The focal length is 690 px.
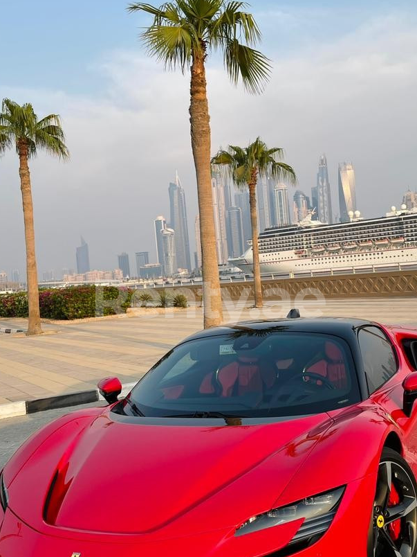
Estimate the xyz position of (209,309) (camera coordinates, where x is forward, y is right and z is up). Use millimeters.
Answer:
(11889, 24, -536)

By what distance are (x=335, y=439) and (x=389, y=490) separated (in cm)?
39

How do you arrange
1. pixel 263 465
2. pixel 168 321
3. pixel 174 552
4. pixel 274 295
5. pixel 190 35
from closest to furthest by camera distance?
pixel 174 552
pixel 263 465
pixel 190 35
pixel 168 321
pixel 274 295

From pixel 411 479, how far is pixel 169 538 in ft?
4.68

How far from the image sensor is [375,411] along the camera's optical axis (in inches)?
137

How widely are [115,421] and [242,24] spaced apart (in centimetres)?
1003

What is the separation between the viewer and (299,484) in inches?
103

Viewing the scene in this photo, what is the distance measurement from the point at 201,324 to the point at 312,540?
1838 cm

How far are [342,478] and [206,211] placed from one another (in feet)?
31.2

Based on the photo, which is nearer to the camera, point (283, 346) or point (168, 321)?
point (283, 346)

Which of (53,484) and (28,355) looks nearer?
(53,484)

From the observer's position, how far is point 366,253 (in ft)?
204

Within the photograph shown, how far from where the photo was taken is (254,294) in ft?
117

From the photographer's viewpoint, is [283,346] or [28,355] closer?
[283,346]

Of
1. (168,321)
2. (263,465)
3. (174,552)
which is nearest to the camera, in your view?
(174,552)

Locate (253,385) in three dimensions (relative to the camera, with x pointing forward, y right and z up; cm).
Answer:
(373, 24, -58)

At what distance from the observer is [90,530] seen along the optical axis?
8.41 feet

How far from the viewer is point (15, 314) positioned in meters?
34.5

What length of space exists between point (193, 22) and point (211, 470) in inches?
422

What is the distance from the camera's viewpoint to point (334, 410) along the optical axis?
11.2 ft

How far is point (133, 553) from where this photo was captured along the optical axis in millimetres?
2384

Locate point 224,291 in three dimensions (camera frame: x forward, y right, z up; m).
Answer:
(39.18, 0.91, -0.74)

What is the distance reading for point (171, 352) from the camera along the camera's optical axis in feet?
14.4
